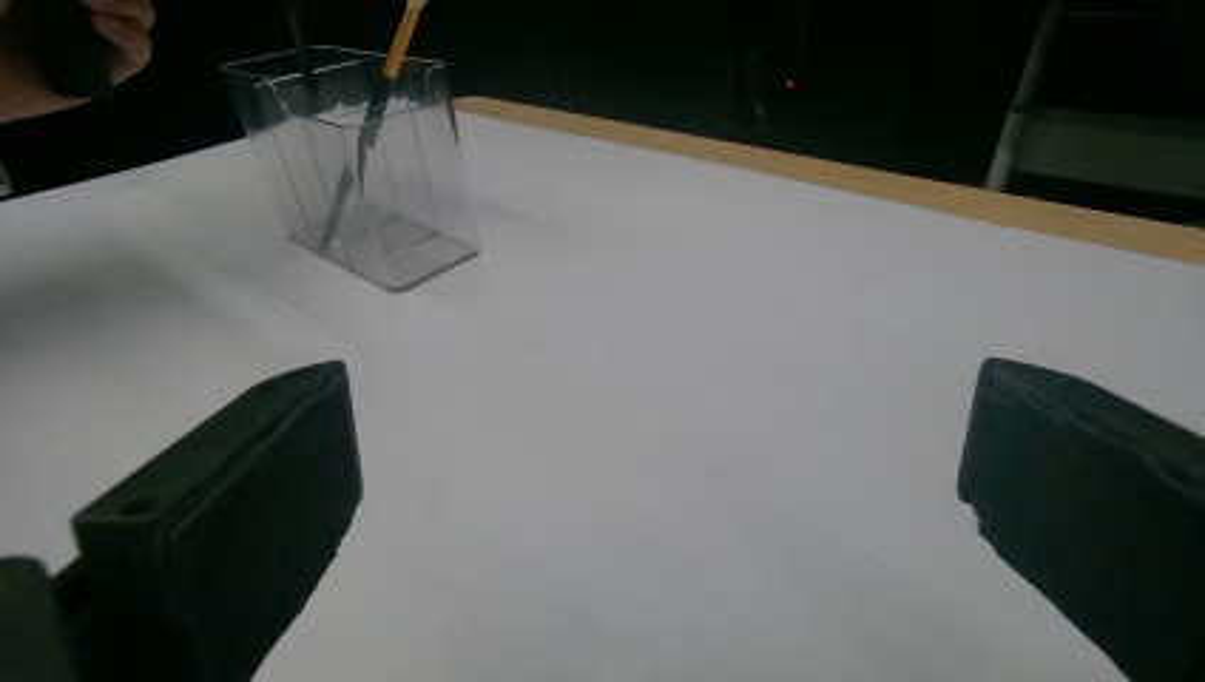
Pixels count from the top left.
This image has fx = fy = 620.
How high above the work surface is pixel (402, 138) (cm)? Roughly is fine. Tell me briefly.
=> It's 7 cm up.
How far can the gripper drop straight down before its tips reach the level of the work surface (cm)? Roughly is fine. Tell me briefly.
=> The drop is 9 cm.
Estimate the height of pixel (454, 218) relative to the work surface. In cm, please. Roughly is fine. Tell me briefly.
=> Its height is 3 cm.
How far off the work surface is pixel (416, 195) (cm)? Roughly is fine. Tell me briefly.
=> Its height is 5 cm.
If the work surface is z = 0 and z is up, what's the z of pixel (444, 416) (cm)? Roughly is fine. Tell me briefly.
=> Its height is 0 cm.
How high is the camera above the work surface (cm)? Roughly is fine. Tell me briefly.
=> It's 16 cm up.
